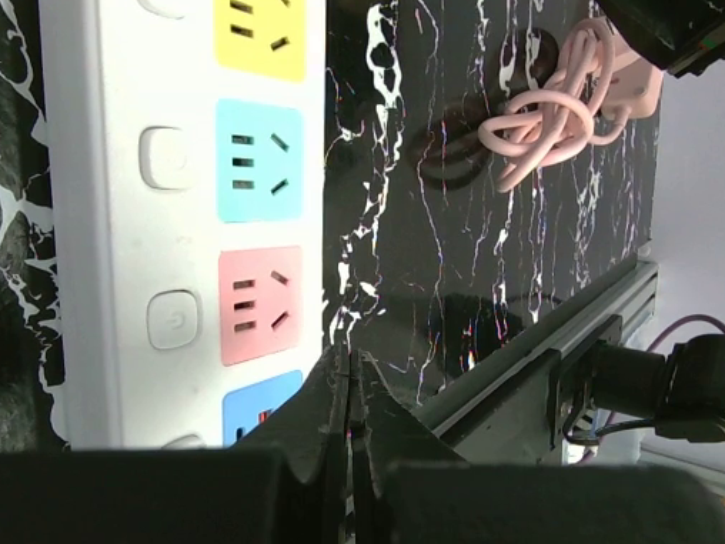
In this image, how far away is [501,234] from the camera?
370mm

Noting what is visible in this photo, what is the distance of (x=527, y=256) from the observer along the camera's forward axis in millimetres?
407

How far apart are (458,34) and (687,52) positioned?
0.364 ft

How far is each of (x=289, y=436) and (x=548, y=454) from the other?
46.6 centimetres

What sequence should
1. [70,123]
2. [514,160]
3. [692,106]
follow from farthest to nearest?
1. [692,106]
2. [514,160]
3. [70,123]

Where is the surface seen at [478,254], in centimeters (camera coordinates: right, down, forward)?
(7.2, -1.1, 34.7)

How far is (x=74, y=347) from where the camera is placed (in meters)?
0.14

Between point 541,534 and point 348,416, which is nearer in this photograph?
point 541,534

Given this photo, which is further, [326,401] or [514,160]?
[514,160]

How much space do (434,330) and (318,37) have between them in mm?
182

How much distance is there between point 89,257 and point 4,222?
2.8cm

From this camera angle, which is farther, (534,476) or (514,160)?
(514,160)

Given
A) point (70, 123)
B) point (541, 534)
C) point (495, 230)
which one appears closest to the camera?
point (541, 534)

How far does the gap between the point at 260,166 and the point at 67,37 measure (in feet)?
0.19

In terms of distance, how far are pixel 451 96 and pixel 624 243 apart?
41.1 cm

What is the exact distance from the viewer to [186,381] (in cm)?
15.1

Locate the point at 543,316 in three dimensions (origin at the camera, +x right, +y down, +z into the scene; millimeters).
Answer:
(145, 36, 448)

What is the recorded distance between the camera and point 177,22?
0.453ft

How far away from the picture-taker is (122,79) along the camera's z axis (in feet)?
0.42

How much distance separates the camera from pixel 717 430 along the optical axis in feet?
1.42

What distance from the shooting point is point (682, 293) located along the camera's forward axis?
0.77 metres

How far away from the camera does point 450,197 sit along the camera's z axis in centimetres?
31.2

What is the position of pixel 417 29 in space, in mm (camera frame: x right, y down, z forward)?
(26, -117, 269)
